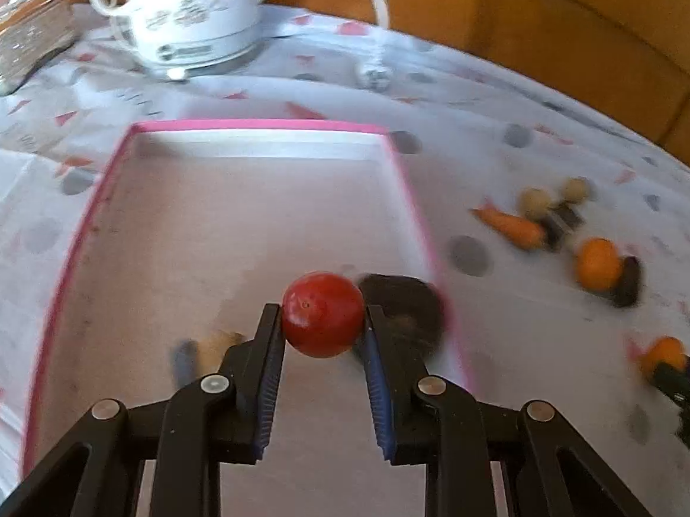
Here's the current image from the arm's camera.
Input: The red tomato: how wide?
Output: The red tomato: about 2.5 centimetres.
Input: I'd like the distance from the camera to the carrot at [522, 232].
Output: It's roughly 22.8 centimetres from the lens.
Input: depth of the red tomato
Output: It's 10.9 centimetres away.
